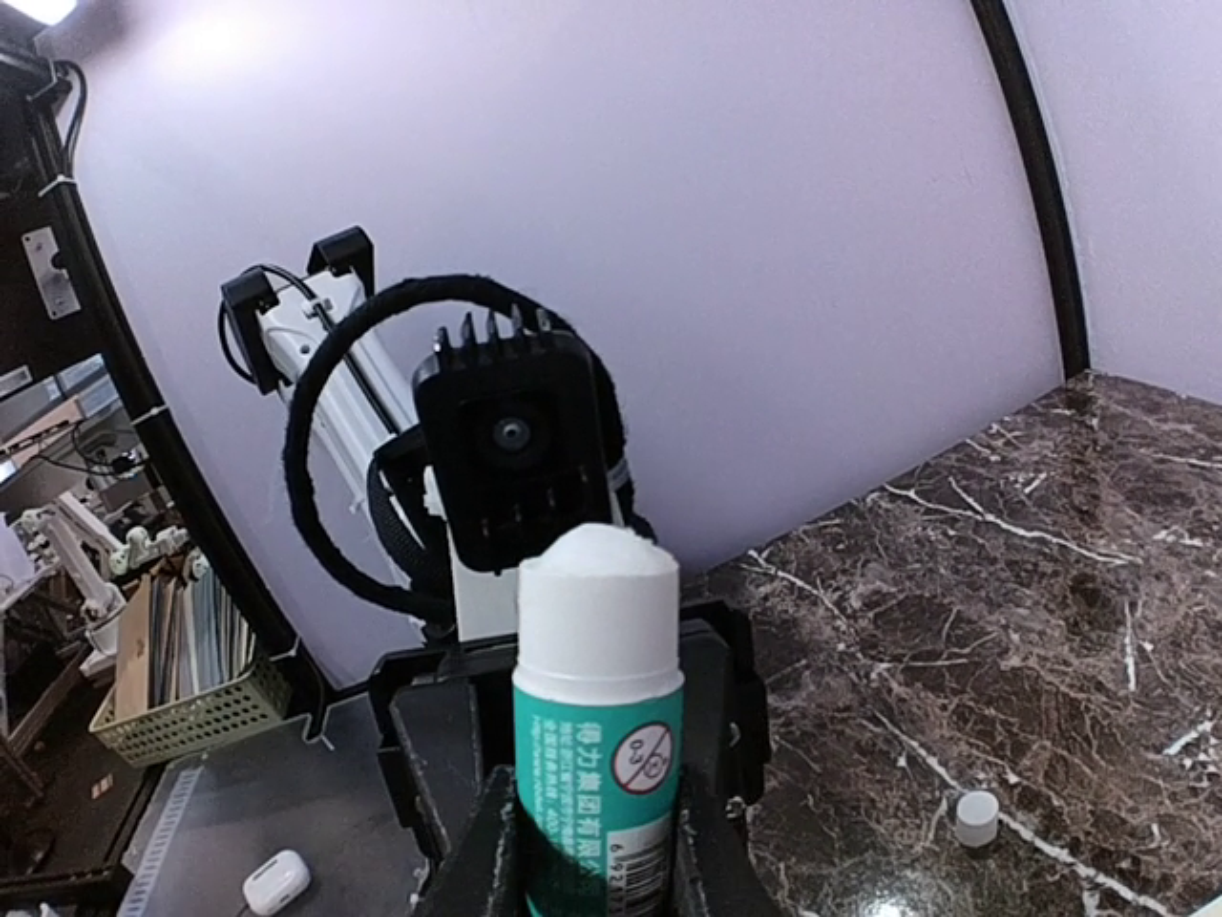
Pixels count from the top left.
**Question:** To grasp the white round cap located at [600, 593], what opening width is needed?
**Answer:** 2.0 centimeters

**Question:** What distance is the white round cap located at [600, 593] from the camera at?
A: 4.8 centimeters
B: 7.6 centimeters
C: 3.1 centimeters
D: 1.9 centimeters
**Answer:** B

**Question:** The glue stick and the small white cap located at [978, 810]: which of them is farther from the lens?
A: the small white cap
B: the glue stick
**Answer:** A

